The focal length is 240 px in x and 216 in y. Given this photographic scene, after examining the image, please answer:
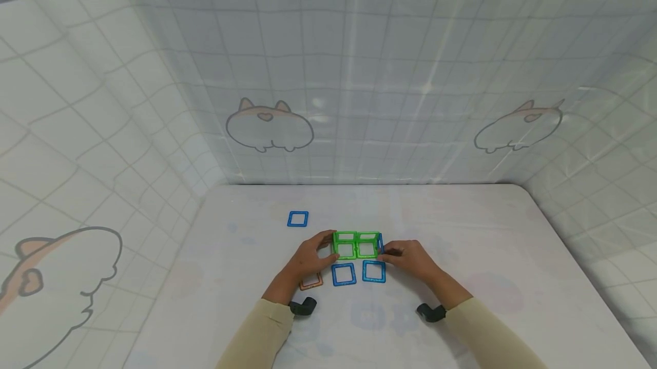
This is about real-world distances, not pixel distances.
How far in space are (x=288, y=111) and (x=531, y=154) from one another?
0.666 metres

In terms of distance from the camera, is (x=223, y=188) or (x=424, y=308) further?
(x=223, y=188)

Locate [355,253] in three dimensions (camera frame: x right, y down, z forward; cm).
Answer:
(4.5, 19.6, 60.8)

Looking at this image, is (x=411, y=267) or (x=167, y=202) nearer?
(x=411, y=267)

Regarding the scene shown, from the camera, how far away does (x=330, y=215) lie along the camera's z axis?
0.688 m

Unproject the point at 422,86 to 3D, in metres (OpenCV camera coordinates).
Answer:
(0.170, -0.217, 0.475)

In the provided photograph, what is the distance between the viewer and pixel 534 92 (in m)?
0.498

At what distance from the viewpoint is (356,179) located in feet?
2.459

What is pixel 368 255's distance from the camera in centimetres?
60.3

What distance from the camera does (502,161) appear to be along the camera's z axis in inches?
27.25

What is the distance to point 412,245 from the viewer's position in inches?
20.48

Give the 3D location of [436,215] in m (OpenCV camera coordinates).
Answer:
(0.281, 0.097, 0.677)

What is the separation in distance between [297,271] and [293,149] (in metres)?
0.337

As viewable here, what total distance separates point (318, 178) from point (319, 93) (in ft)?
1.032

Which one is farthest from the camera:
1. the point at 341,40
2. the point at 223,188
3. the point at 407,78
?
the point at 223,188

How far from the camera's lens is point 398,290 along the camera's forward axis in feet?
1.803

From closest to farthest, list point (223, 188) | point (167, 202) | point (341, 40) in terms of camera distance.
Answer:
point (341, 40) → point (167, 202) → point (223, 188)

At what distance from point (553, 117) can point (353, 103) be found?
477 mm

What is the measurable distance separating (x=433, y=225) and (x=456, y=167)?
0.679 ft

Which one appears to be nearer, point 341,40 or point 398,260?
point 341,40

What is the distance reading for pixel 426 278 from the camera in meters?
0.483

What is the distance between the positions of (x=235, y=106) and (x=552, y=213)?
34.54 inches

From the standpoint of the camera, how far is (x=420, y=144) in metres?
0.612
